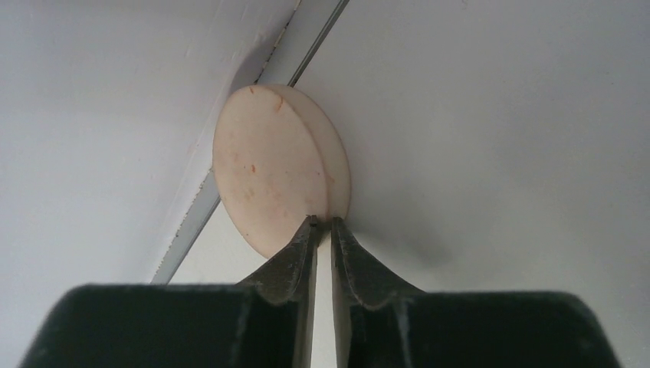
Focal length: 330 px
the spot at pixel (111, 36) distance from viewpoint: 13 cm
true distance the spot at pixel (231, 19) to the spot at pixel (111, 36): 5 cm
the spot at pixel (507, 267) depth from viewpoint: 11 cm
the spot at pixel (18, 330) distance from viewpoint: 31 cm
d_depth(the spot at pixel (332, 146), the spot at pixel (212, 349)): 11 cm
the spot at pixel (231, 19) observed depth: 15 cm
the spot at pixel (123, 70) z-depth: 14 cm
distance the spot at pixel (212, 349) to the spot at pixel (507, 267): 11 cm
